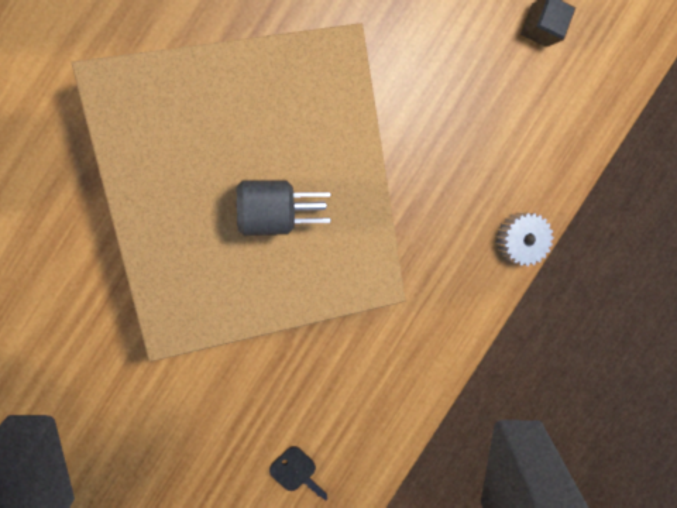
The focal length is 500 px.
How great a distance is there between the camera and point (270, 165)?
10.25 inches

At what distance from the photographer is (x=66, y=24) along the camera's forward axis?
0.267m

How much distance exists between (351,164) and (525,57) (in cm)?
14.8

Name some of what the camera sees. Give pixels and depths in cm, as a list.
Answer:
- block (547, 21): 30.2 cm
- box (219, 138): 25.3 cm
- key (295, 472): 33.1 cm
- plug (271, 208): 23.6 cm
- gear (531, 243): 33.4 cm

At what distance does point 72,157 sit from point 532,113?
0.282 meters

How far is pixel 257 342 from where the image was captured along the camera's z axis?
31.5 cm

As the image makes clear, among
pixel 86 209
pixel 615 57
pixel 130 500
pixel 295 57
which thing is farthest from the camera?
pixel 615 57

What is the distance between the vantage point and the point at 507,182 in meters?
0.334

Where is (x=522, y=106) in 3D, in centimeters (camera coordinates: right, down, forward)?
(12.0, -9.6, 32.9)

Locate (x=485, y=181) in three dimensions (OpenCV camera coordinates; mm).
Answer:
(97, -48, 331)

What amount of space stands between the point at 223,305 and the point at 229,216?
0.047 m

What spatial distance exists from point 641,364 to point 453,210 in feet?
4.589

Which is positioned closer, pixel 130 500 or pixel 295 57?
pixel 295 57

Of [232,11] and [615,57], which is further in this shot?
[615,57]

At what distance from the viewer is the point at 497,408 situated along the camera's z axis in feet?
4.451

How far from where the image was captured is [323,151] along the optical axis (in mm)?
265

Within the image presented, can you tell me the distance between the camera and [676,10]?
34.1 centimetres

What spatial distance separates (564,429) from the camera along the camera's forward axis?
4.637ft
